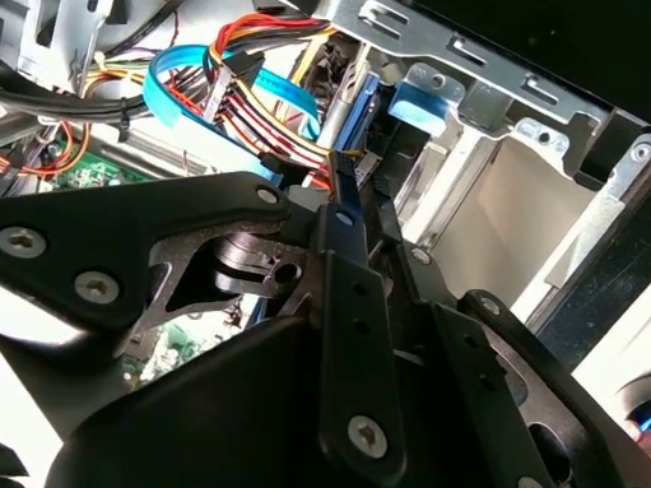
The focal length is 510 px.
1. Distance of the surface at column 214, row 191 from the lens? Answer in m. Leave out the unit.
0.103
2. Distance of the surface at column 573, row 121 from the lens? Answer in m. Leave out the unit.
0.145
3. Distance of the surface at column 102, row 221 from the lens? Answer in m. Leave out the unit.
0.081
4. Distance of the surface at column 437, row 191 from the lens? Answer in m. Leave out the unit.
0.330
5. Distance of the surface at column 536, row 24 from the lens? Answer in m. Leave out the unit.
0.122
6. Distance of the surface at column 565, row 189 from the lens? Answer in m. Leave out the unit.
0.196
